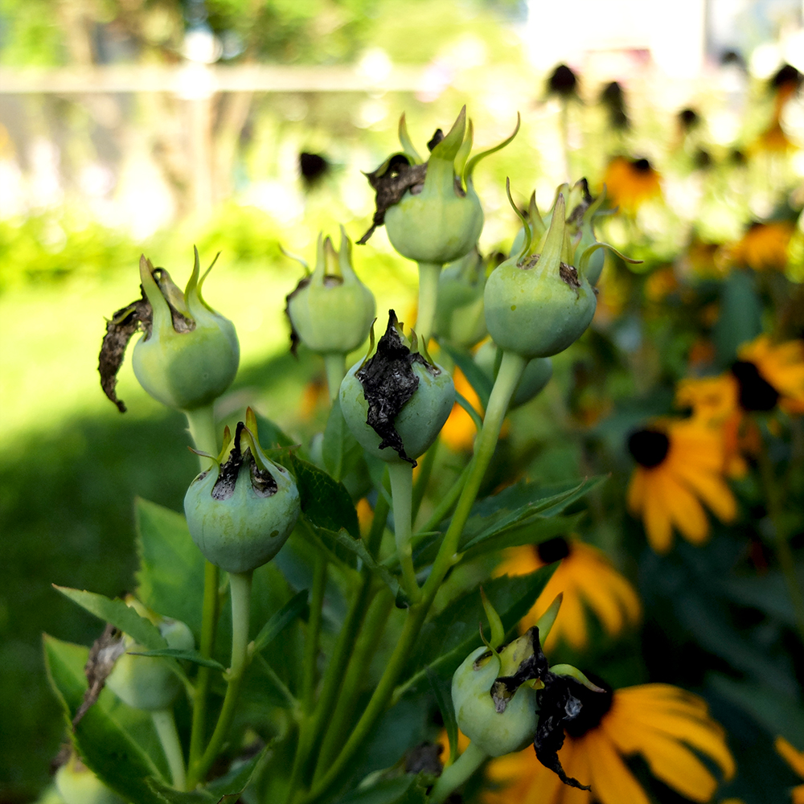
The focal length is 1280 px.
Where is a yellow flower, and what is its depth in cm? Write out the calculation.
Position in the image: (576, 588)
Endpoints: (506, 550), (635, 624)
Apparent span = √((635 - 506)² + (624 - 550)²) = 149 px
Physical span ≈ 5.1 cm
Distance = focal length × physical span / apparent span = 1280 × 5.1 / 149 = 43.8 cm
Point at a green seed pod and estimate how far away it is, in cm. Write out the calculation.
Position in the image: (539, 293)
Endpoints: (523, 356), (565, 186)
Apparent span = √((565 - 523)² + (356 - 186)²) = 175 px
Physical span ≈ 2.6 cm
Distance = focal length × physical span / apparent span = 1280 × 2.6 / 175 = 19.0 cm
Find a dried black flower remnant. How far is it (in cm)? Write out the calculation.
Position in the image: (388, 385)
Endpoints: (387, 446), (391, 309)
Apparent span = √((391 - 387)² + (446 - 309)²) = 137 px
Physical span ≈ 2.0 cm
Distance = focal length × physical span / apparent span = 1280 × 2.0 / 137 = 18.7 cm
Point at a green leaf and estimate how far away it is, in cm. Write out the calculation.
Position in the image: (467, 621)
Endpoints: (395, 693), (554, 564)
Apparent span = √((554 - 395)² + (693 - 564)²) = 205 px
Physical span ≈ 3.7 cm
Distance = focal length × physical span / apparent span = 1280 × 3.7 / 205 = 23.1 cm
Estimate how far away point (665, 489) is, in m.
0.44
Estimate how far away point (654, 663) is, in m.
0.48
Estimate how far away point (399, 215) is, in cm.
21.6
